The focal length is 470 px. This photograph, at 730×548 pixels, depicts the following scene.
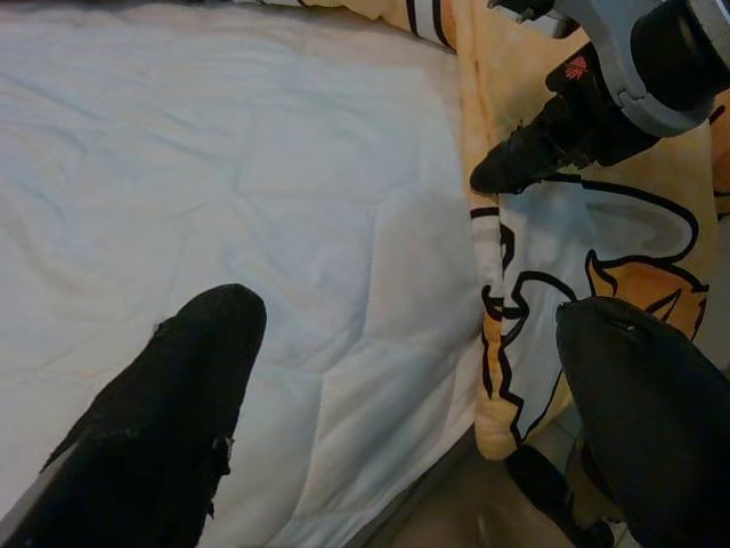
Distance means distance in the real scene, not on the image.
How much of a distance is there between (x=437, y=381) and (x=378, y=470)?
0.07 metres

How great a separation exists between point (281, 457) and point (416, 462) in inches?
3.96

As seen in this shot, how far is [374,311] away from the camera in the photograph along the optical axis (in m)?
0.27

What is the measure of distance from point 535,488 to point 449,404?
611 millimetres

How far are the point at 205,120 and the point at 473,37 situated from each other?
0.20 metres

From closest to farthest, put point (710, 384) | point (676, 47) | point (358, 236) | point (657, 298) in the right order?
point (710, 384), point (676, 47), point (358, 236), point (657, 298)

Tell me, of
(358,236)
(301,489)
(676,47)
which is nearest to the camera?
(676,47)

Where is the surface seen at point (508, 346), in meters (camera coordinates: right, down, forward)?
(0.086, 0.045, 0.292)

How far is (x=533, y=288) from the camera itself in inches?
11.67

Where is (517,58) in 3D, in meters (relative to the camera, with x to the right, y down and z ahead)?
(0.096, -0.142, 0.304)

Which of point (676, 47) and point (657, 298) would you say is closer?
point (676, 47)

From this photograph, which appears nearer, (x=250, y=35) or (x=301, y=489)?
(x=301, y=489)

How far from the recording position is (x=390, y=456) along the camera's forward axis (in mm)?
286

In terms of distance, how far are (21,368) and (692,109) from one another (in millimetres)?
348

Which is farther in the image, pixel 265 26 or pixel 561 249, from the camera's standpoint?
pixel 265 26

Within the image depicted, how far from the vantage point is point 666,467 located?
0.07m

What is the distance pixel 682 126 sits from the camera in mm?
199

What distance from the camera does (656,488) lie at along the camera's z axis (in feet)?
0.22

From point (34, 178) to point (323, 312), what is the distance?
0.23 m

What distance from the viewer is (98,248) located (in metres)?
0.28

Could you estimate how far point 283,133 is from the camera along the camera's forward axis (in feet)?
1.06

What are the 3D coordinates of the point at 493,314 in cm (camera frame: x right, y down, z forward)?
(7.7, 2.5, 29.3)

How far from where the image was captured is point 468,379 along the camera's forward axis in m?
0.30
